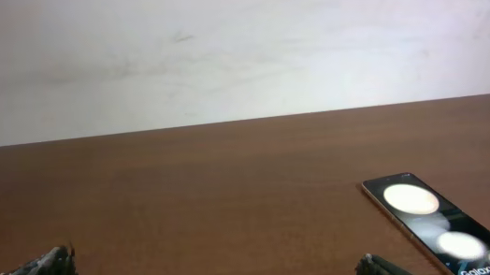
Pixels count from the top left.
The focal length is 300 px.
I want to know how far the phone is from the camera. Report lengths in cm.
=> 28.3 centimeters.
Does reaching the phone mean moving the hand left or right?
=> right
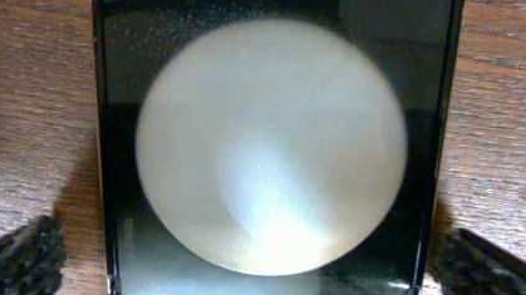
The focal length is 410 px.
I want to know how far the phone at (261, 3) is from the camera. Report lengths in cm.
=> 8.1 centimeters.
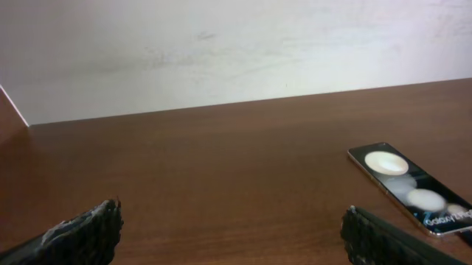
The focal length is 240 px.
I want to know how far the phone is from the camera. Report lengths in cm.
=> 28.1 centimeters.
